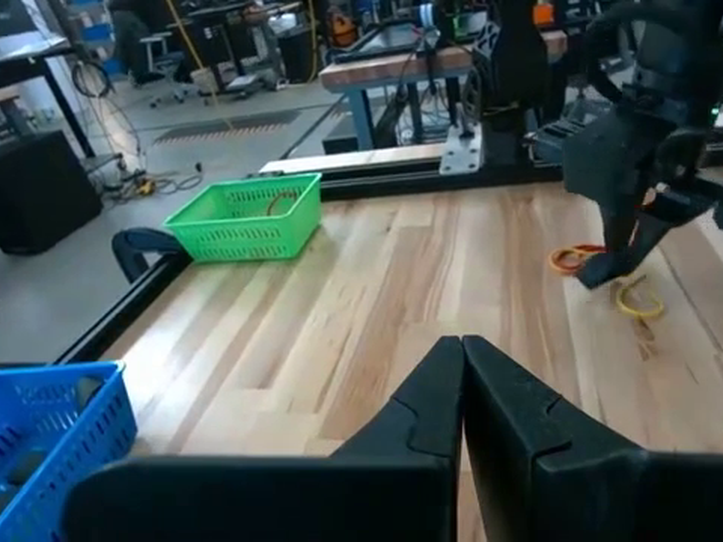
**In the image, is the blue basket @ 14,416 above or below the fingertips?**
In the image, the blue basket @ 14,416 is below the fingertips.

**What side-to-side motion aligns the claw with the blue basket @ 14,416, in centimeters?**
It's 30.3 centimeters to the left.

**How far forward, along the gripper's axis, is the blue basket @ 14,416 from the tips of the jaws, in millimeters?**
The blue basket @ 14,416 is 194 millimeters ahead.

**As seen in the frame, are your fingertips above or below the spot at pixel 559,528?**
The fingertips appear above the spot at pixel 559,528 in the frame.

